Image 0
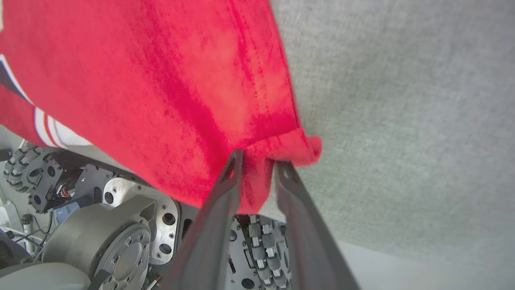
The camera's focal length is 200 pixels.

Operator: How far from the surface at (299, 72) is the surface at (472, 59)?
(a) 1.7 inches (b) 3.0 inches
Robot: (b)
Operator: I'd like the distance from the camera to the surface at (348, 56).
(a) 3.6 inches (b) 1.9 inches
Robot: (a)
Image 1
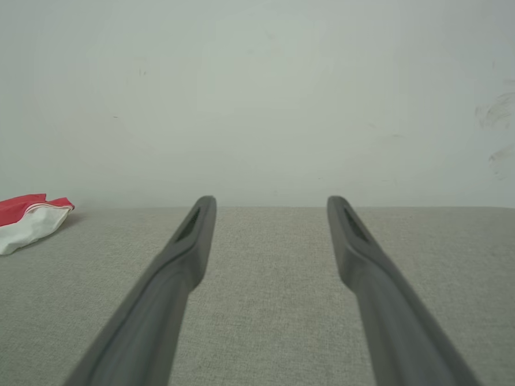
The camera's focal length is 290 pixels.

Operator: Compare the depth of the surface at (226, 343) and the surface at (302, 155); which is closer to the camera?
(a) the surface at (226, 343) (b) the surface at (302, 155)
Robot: (a)
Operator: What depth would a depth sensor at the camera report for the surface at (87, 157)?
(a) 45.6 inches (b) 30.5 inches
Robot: (b)
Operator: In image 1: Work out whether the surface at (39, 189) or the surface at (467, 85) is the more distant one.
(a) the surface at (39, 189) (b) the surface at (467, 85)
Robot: (a)
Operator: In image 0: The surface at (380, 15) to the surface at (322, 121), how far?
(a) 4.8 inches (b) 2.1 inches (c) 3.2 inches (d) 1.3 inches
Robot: (b)
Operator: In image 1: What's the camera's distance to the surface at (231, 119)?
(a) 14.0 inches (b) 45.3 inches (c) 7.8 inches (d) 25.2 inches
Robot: (d)
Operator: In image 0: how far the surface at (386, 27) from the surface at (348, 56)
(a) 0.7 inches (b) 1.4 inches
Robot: (a)
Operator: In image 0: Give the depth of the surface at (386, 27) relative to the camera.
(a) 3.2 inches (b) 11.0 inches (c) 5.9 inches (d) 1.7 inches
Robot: (a)
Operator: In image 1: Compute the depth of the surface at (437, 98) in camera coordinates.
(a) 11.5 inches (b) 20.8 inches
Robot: (b)
